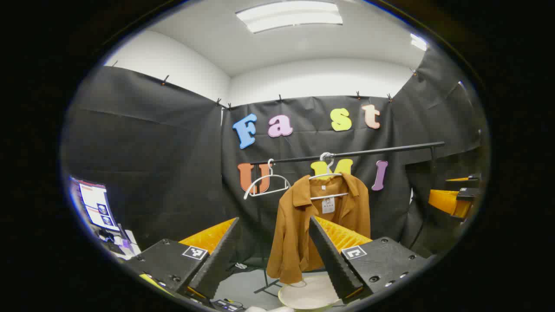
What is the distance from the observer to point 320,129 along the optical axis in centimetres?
106.2

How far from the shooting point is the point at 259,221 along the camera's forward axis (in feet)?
3.421

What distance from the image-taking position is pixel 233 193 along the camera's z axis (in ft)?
3.718

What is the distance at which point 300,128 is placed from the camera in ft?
3.597

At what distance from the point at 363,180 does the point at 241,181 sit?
3.242 ft

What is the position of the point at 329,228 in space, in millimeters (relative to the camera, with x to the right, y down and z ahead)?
(54, 81, 118)

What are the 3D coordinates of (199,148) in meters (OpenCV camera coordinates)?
(-0.611, -0.087, 0.966)

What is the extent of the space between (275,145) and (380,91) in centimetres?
128.8

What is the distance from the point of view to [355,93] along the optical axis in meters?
1.068

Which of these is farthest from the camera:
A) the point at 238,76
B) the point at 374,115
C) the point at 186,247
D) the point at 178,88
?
the point at 238,76

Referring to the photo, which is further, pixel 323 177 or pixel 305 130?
pixel 305 130

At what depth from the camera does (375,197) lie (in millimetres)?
841

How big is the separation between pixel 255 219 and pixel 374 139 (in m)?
1.269

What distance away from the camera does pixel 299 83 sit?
4.913 ft

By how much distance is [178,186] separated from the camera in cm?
75.8

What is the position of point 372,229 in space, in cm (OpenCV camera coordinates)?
(77.2, 65.6, 77.9)

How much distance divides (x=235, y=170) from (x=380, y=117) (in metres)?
1.389

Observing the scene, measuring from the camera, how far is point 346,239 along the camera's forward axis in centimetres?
9.0

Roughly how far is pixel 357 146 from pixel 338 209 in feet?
2.272

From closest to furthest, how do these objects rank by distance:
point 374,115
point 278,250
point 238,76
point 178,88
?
point 278,250 → point 178,88 → point 374,115 → point 238,76

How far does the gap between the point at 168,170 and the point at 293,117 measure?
1.070 meters

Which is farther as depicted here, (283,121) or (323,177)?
(283,121)

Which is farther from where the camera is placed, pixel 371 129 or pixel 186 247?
pixel 371 129
